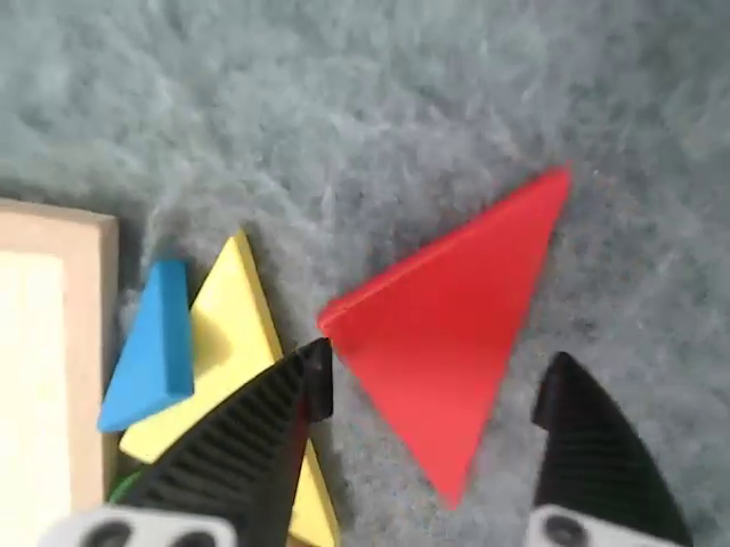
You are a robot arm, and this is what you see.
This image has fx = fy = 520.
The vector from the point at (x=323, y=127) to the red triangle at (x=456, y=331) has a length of 59 mm.
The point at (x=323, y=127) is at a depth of 122 mm.
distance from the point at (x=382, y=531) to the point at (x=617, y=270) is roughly 102 mm
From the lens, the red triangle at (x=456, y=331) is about 129 mm away.
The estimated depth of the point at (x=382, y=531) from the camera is 158 mm.
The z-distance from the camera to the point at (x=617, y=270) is 131 mm.
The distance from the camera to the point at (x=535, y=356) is 139 mm.
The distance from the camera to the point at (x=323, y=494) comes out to 147 mm.
